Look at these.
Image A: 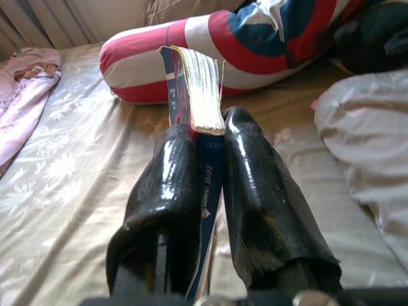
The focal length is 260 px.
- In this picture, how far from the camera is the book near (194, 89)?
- 3.9 inches
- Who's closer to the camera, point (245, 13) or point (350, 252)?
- point (350, 252)
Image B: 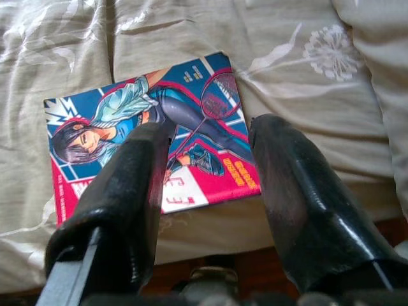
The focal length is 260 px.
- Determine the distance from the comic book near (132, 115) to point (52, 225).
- 5.7 inches
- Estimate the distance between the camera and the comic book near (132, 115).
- 10.5 inches
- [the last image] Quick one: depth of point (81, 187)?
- 10.2 inches
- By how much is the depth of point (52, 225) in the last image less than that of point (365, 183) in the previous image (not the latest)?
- 3.9 inches
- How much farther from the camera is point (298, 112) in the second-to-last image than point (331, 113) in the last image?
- 13.2 inches
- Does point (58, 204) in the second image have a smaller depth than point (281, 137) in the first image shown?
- yes
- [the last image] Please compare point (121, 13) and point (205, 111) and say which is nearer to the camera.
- point (205, 111)
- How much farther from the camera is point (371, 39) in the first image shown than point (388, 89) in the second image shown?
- 11.6 inches
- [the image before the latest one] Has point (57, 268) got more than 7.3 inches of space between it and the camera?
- yes
